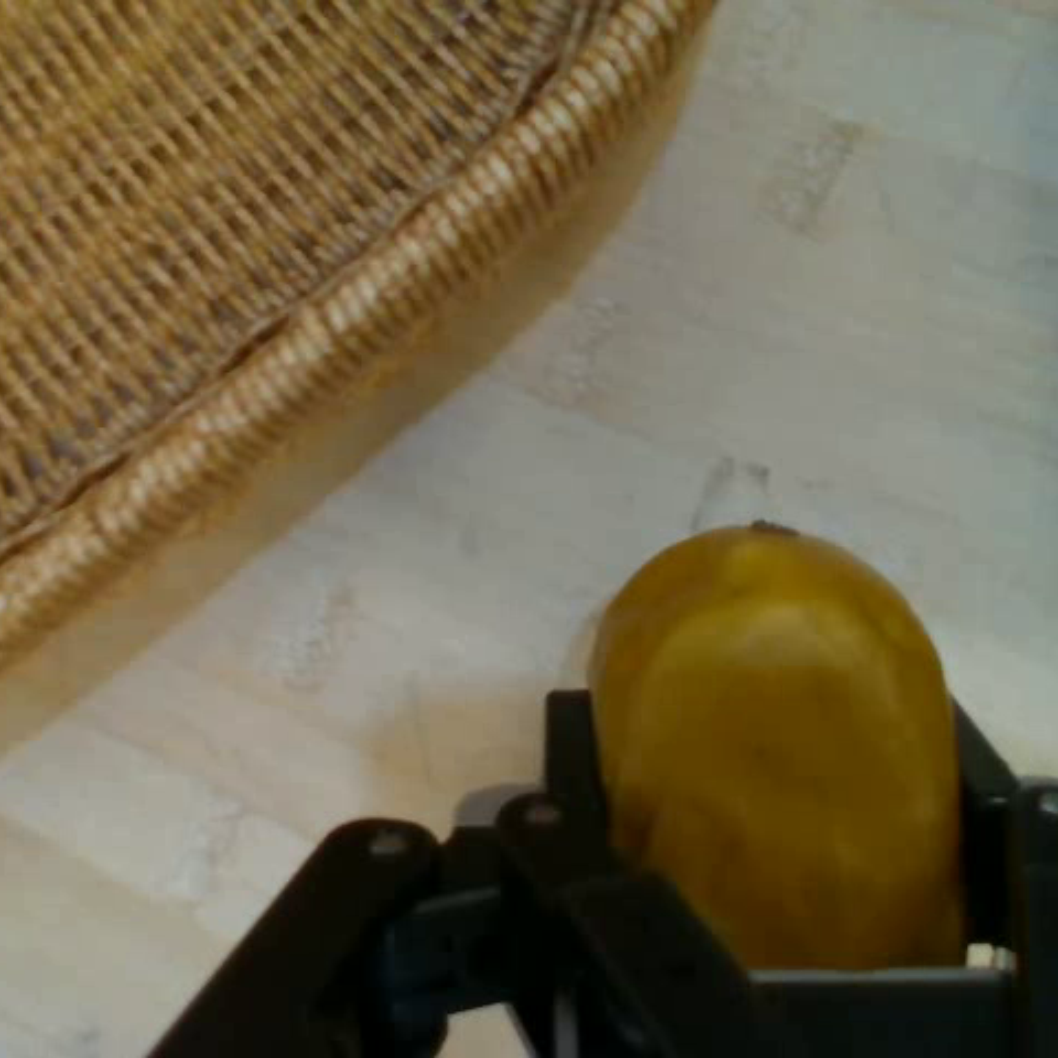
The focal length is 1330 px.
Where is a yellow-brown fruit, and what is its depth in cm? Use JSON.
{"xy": [772, 704], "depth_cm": 15.0}
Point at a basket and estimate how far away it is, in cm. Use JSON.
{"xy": [115, 241], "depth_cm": 27.8}
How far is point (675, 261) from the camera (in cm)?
26.0
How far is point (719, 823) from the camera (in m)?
0.148
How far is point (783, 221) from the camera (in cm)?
25.6
